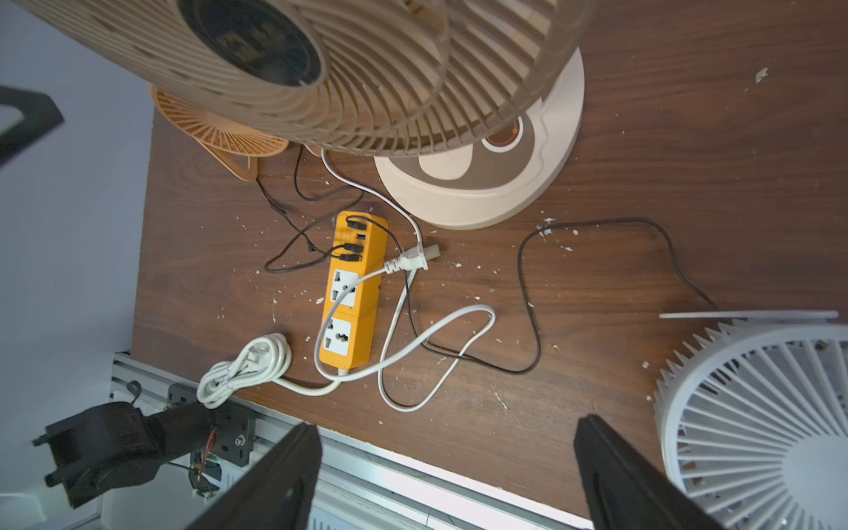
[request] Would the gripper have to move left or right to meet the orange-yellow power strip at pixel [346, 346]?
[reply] Left
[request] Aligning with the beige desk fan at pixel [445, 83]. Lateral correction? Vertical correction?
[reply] Right 0 centimeters / up 10 centimeters
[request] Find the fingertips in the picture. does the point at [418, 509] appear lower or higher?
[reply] Lower
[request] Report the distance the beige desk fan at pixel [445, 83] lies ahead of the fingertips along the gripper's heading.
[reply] 7 centimeters
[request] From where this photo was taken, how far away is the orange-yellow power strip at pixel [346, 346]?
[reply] 31 centimeters
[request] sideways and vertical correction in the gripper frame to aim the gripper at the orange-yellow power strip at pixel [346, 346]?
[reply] Left 9 centimeters / down 12 centimeters
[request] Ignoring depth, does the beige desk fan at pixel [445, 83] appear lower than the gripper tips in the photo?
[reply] No
